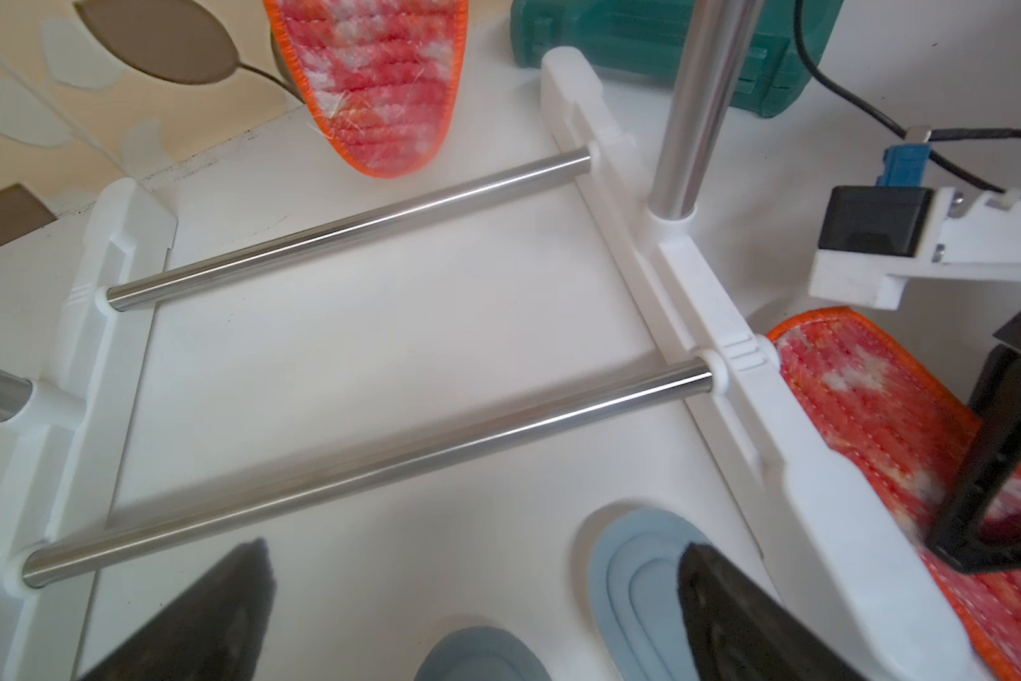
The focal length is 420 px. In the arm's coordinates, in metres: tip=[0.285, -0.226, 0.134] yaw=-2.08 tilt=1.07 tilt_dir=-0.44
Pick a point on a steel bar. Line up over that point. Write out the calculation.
Steel bar: pixel (62, 560)
Spot straight below the gripper: (511, 600)
Offset right in the image: about -0.217 m
Offset up in the image: about 0.017 m
Image right, in the arm's axes = (cos(yaw), sin(yaw)) = (cos(-2.08), sin(-2.08)) = (-0.487, -0.873)
Image up, in the arm's axes = (-sin(yaw), cos(yaw)) = (0.873, -0.487)
Move = offset right * image right + offset up * image up = -0.217 * (-0.487, -0.873) + 0.017 * (0.873, -0.487) = (0.121, 0.181) m
Target = tip + move = (0.285, -0.226) + (0.121, 0.181) = (0.406, -0.045) m
Length of the move = sqrt(0.121^2 + 0.181^2) = 0.218 m
Already lined up (within 0.02 m)? 0.218 >= 0.02, so no
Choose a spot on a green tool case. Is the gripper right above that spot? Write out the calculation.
Green tool case: pixel (609, 3)
Spot straight below the gripper: (511, 600)
Offset right in the image: about 0.105 m
Offset up in the image: about 0.391 m
Image right, in the arm's axes = (cos(yaw), sin(yaw)) = (cos(-2.08), sin(-2.08)) = (-0.487, -0.873)
Image up, in the arm's axes = (-sin(yaw), cos(yaw)) = (0.873, -0.487)
Move = offset right * image right + offset up * image up = 0.105 * (-0.487, -0.873) + 0.391 * (0.873, -0.487) = (0.290, -0.282) m
Target = tip + move = (0.285, -0.226) + (0.290, -0.282) = (0.575, -0.508) m
Length of the move = sqrt(0.290^2 + (-0.282)^2) = 0.405 m
Lined up (within 0.02 m)? 0.405 >= 0.02, so no
